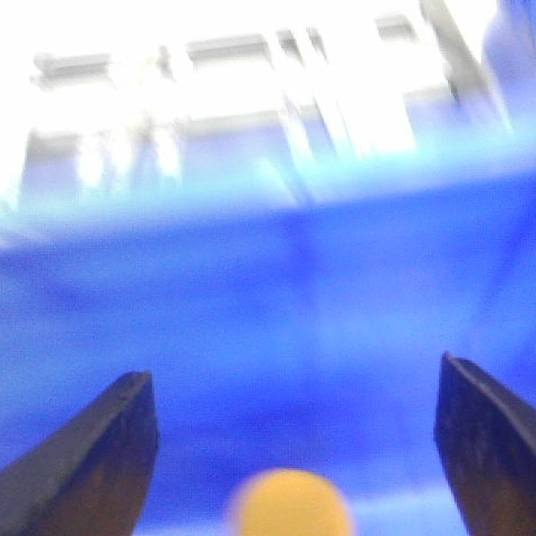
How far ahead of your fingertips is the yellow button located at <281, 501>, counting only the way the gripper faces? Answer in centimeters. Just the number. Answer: 4.6
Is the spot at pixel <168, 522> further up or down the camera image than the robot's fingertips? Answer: down
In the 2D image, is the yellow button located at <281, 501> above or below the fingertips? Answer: below
